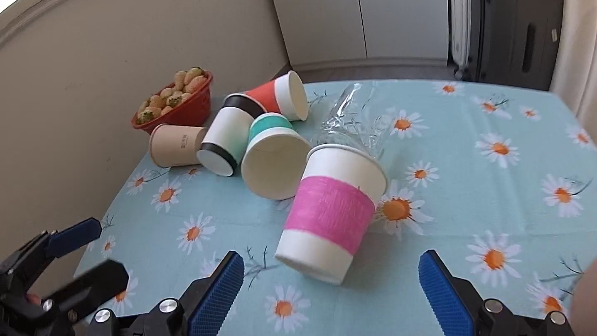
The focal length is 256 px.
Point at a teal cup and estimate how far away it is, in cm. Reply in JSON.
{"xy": [272, 160], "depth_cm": 23.9}
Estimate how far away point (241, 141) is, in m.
0.30
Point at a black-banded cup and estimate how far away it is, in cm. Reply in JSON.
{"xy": [224, 138], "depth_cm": 28.4}
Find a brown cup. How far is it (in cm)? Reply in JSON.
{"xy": [177, 145], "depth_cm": 30.9}
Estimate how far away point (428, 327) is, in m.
0.16
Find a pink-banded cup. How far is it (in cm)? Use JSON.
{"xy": [333, 216], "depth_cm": 17.4}
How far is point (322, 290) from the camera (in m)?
0.20
